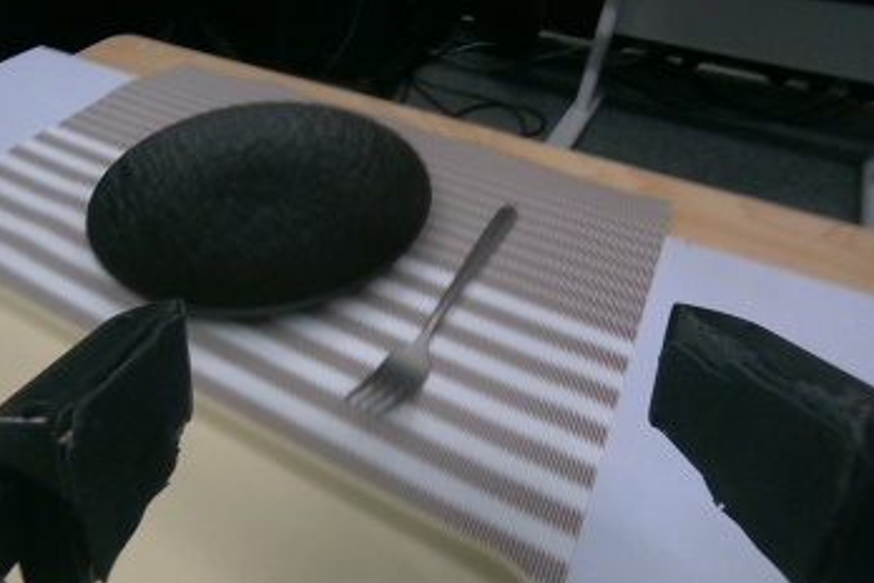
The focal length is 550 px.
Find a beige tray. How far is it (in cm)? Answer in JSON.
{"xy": [247, 526], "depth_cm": 22.0}
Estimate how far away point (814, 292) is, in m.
0.307
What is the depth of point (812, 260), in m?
0.345
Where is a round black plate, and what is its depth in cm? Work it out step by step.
Pixel: (257, 207)
Endpoints: (89, 208), (428, 208)
Apparent size = 428 − 89 = 339 px
Real size ≈ 20.3 cm
Distance = focal length × real size ÷ apparent size = 550 × 20.3 ÷ 339 = 32.9 cm
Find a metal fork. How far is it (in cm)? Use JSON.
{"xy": [435, 320], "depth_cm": 29.0}
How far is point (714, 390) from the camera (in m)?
0.078
